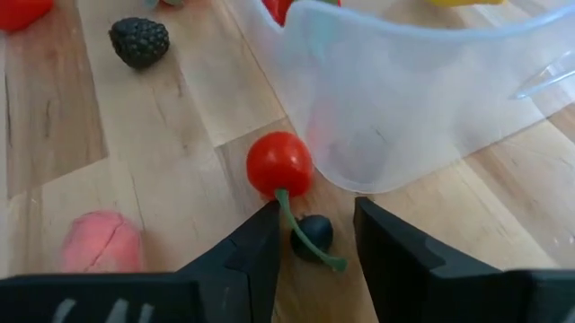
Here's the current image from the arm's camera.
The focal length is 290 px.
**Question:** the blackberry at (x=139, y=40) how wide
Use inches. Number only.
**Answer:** 1.1

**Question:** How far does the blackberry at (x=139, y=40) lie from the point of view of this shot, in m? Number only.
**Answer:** 0.139

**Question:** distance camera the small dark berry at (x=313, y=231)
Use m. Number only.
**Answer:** 0.104

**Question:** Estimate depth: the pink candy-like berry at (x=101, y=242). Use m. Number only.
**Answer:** 0.090

